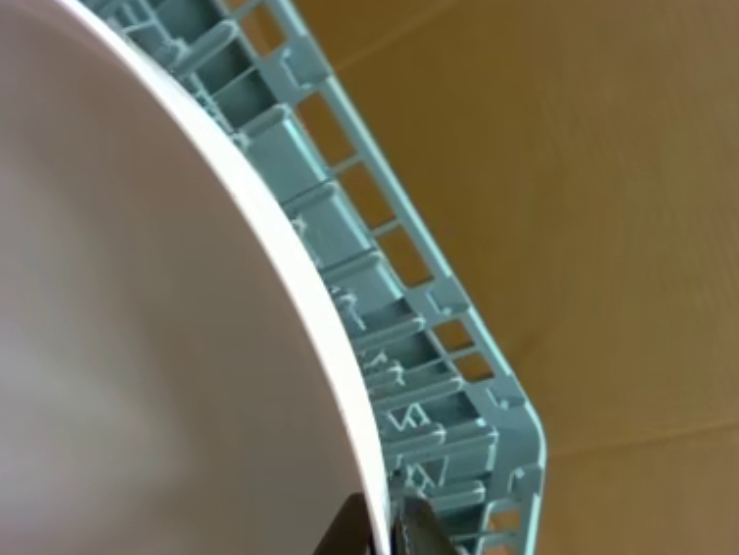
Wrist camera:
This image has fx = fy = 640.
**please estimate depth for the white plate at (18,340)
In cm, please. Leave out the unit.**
9.9

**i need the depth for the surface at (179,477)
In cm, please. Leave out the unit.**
9.6

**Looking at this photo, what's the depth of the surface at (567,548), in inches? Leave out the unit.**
22.1

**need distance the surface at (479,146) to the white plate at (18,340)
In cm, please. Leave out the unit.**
41.4

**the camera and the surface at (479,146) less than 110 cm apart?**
yes

